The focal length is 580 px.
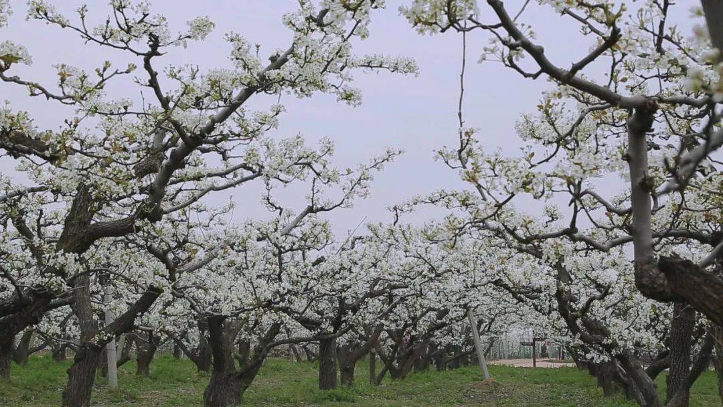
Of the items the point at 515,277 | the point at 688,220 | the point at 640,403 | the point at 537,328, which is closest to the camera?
the point at 688,220

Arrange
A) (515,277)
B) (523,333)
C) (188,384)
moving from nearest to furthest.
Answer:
(515,277) → (188,384) → (523,333)

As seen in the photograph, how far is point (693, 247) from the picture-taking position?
11.3 m

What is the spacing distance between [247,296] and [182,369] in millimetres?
13445

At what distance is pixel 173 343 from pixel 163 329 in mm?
20705

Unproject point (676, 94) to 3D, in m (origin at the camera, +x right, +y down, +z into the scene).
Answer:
(3.35, -1.16, 6.16)

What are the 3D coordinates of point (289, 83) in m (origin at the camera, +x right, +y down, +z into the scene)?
(-0.74, -1.23, 5.92)

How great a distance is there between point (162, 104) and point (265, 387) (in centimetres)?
1437

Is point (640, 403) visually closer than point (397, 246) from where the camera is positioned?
Yes

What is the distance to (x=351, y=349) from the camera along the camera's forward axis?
81.3ft

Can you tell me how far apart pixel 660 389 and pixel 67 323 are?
20225mm

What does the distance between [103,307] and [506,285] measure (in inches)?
301

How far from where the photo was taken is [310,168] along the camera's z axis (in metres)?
8.35

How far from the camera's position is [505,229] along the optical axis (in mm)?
4828

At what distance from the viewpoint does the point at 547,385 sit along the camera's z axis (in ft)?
69.1

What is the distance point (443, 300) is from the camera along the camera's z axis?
1731 centimetres

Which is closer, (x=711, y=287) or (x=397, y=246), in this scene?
(x=711, y=287)

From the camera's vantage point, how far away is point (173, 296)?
8.84 meters

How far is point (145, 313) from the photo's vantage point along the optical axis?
11055 millimetres

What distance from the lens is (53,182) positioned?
246 inches

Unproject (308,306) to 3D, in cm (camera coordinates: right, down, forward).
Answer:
(-102, 197, 1112)

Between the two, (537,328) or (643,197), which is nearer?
(643,197)

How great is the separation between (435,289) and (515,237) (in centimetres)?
1207
